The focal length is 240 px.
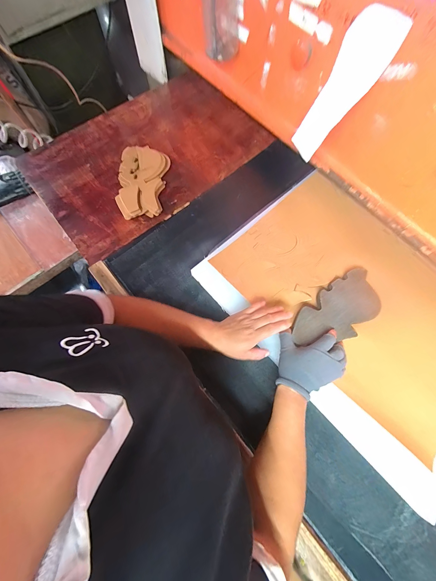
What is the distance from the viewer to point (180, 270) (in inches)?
21.39

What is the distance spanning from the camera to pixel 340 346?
1.409 ft

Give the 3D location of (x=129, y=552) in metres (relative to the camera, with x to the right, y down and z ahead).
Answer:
(-0.057, 0.169, 0.154)

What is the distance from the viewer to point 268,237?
1.761 ft

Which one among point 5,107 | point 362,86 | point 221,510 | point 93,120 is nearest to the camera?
point 221,510

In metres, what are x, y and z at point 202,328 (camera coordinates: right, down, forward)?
(-0.027, 0.068, 0.425)

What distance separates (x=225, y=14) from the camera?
49.1 centimetres

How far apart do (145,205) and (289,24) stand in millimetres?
434

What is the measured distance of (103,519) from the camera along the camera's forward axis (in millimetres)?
156

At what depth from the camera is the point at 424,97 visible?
357 millimetres

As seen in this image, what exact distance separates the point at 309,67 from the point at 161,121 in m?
0.430

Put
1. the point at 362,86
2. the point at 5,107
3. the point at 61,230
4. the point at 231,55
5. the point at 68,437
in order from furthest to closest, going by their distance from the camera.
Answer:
the point at 5,107 > the point at 61,230 > the point at 231,55 > the point at 362,86 > the point at 68,437

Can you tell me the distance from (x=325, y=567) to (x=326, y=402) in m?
0.234

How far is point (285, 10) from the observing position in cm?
42.4

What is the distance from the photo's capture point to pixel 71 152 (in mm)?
662

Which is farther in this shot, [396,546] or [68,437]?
[396,546]

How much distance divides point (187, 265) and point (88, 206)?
31.8 centimetres

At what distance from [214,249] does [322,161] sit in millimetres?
308

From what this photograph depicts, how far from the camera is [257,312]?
0.447 meters

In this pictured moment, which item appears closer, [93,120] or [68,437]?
[68,437]

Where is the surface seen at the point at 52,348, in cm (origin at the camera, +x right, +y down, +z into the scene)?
(-15.0, 5.3, 21.6)

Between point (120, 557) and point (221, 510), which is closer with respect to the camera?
point (120, 557)

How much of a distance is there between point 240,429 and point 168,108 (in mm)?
872
